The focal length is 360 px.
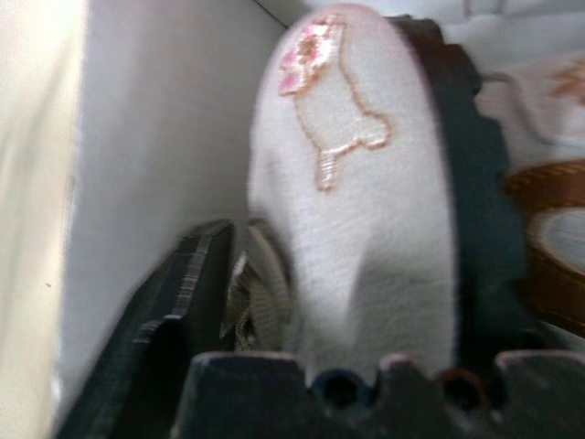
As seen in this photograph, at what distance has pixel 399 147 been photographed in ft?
0.210

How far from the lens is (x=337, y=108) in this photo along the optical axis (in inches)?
2.84

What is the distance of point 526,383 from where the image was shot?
57 millimetres

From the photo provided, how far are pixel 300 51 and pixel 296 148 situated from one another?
2.4 cm

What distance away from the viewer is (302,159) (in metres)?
0.073

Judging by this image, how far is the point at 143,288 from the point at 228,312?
2.1cm

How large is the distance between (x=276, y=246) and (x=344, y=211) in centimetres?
1.9

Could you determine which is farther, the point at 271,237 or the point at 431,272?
the point at 271,237

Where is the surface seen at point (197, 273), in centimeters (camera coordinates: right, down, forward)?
(-1.7, 1.1, 6.9)

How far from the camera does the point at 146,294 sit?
0.217 feet

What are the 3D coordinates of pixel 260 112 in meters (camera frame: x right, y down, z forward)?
(-0.007, -0.025, 0.086)

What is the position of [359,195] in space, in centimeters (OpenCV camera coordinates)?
(1.3, -0.4, 6.5)

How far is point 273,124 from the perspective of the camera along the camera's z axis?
3.19 inches

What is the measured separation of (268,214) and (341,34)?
0.133 ft

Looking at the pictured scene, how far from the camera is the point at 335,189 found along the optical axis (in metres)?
0.067

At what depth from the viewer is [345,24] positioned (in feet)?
0.244

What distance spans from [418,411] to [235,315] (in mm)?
42

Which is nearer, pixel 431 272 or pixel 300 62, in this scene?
pixel 431 272

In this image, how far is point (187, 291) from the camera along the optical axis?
0.066 m
